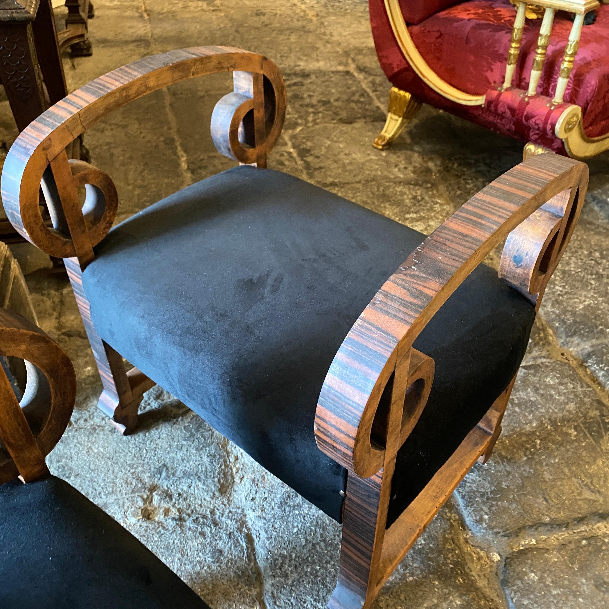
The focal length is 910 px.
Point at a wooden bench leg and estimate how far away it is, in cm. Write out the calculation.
Position in the image: (110, 365)
Edges: (66, 258), (134, 429)
Span in pixels = sqrt((134 - 66)^2 + (429 - 258)^2) = 184 px
True span: about 28.9 cm
Depth = focal length * true span / span in pixels = 910 * 28.9 / 184 = 142.9 cm
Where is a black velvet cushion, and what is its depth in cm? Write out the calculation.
Position in the image: (281, 312)
Edges: (86, 270), (518, 364)
Span in pixels = sqrt((518 - 86)^2 + (364 - 270)^2) = 442 px
True span: about 56.1 cm
Depth = focal length * true span / span in pixels = 910 * 56.1 / 442 = 115.5 cm
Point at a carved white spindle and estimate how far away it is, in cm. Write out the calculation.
Position in the image: (569, 59)
Edges: (556, 104), (582, 13)
Span in pixels = sqrt((582 - 556)^2 + (104 - 13)^2) = 95 px
True span: about 18.6 cm
Depth = focal length * true span / span in pixels = 910 * 18.6 / 95 = 178.2 cm
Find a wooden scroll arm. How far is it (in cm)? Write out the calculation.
Position in the image: (424, 297)
Edges: (317, 443), (556, 156)
Span in pixels = sqrt((556 - 317)^2 + (443 - 156)^2) = 373 px
True span: about 37.8 cm
Depth = focal length * true span / span in pixels = 910 * 37.8 / 373 = 92.2 cm
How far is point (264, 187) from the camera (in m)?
1.335
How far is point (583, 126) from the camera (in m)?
1.904
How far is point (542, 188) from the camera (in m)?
0.997
